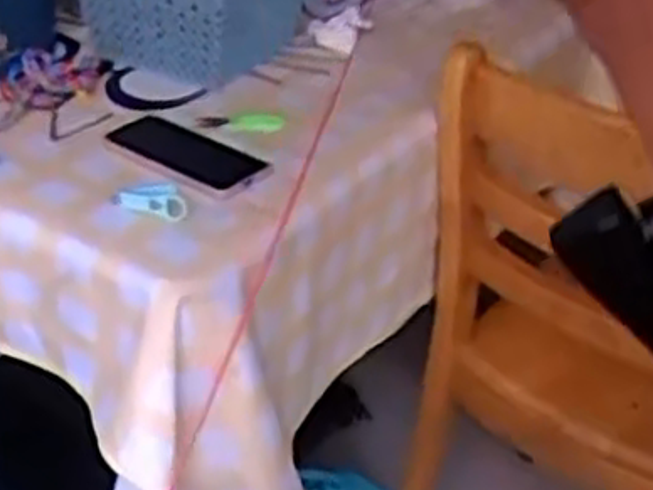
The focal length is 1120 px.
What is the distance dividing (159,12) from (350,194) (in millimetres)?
321

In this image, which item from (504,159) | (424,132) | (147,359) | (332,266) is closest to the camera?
(147,359)

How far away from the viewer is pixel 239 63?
1.332 meters

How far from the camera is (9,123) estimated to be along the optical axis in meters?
1.234

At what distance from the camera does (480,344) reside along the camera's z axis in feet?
5.078

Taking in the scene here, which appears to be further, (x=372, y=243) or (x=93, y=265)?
(x=372, y=243)

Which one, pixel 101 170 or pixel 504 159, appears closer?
pixel 101 170

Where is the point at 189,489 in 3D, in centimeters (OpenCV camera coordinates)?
(-13.5, 24.1, 109.4)

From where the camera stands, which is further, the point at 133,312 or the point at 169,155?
the point at 169,155

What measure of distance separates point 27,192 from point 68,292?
0.103 m

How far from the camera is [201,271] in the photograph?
3.276 feet

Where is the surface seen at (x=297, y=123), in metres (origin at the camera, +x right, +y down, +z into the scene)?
(-0.034, -0.137, 1.287)

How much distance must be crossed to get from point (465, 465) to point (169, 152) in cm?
72.9

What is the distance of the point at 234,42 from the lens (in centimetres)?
132.9

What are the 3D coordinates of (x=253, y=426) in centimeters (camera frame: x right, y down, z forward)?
(-6.8, 16.9, 104.0)

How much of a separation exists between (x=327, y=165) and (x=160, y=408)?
338mm

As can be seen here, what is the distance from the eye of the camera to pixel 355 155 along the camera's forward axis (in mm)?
1228

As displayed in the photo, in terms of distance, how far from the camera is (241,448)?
103.6cm

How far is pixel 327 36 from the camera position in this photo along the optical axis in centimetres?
151.0

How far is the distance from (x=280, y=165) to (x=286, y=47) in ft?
1.172

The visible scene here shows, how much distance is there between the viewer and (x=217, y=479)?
41.10 inches

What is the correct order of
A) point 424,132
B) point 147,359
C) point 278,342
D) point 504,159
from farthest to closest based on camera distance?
1. point 504,159
2. point 424,132
3. point 278,342
4. point 147,359

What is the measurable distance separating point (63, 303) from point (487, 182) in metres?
0.618
